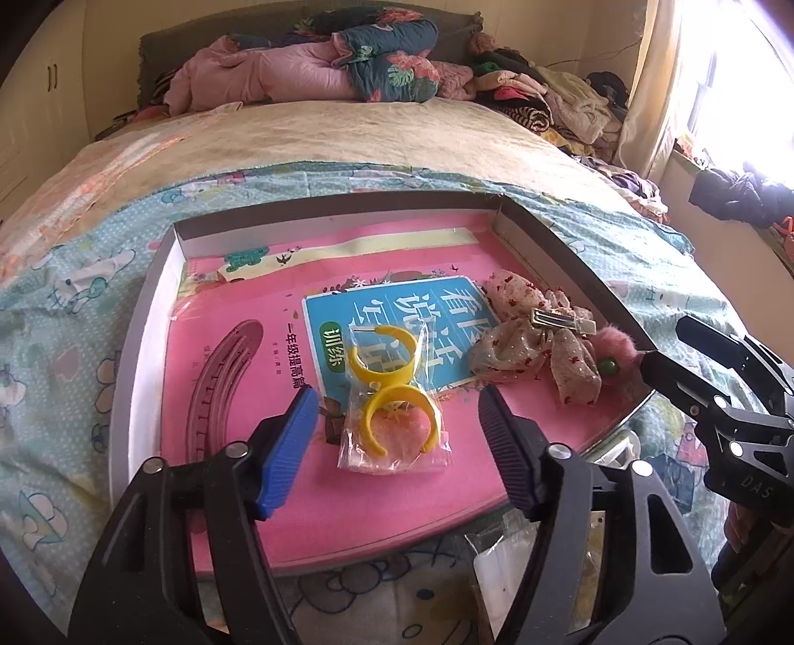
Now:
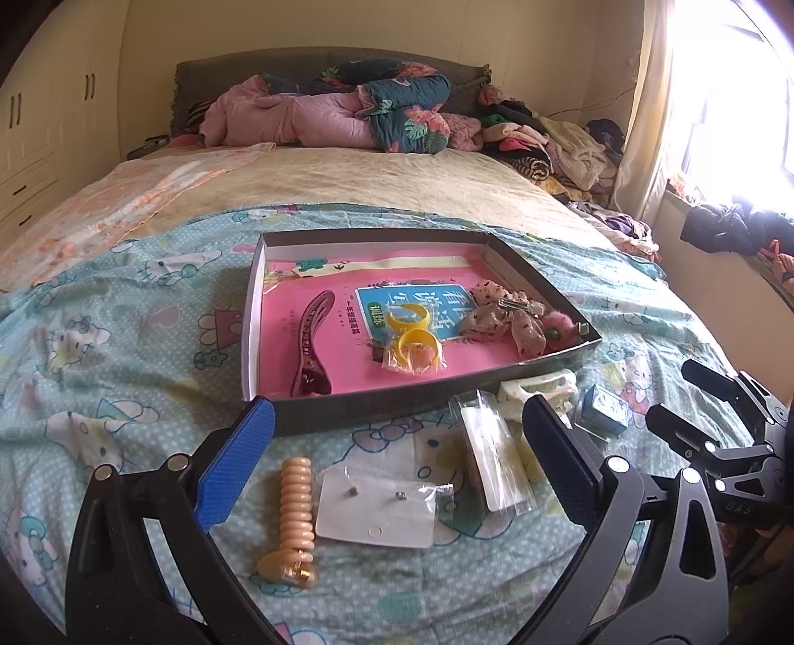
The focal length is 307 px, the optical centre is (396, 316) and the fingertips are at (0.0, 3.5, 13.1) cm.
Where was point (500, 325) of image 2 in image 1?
[534, 358]
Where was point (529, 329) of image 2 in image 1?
[579, 364]
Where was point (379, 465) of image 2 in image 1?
[342, 629]
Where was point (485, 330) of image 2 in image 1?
[510, 367]
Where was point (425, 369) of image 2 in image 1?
[414, 462]
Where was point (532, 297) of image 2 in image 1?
[575, 300]
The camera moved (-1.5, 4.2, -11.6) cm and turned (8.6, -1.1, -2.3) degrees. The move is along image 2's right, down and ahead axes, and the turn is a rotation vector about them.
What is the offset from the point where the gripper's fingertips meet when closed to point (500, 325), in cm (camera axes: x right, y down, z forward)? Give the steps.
Match in image 1: (534, 358)
Lens distortion: small
Corrected for the turn = (534, 358) rotated by (-8.6, 1.1, 2.3) degrees = (543, 413)
Shift in y = 413 - 325 = 88 px
Pixels from centre = 413 - 316 = 97 px
Depth = (focal length · move down - pixels from centre · move ahead) / shift = (307 · 4.2 - 97 · (-11.6)) / 88 = (1289.4 - (-1125.2)) / 88 = 2414.6 / 88 = 27.4 cm
Right of the camera ≈ 9.7 cm
Down from the camera ≈ 0.9 cm
From the fingertips = (right, down, depth) - fingertips = (9.7, 0.9, 27.4) - (0.0, 3.5, 13.1) = (9.7, -2.6, 14.3) cm
Is that point where the fingertips would close? no
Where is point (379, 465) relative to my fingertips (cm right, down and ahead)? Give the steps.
Match in image 1: (342, 629)
Lens distortion: too large to triangulate
Depth ≈ 16.8 cm
Right of the camera ≈ -1.0 cm
Down from the camera ≈ 8.9 cm
From the fingertips = (right, down, depth) - fingertips = (-1.0, 8.9, 16.8) - (0.0, 3.5, 13.1) = (-1.0, 5.4, 3.7) cm
Is that point where the fingertips would close? no
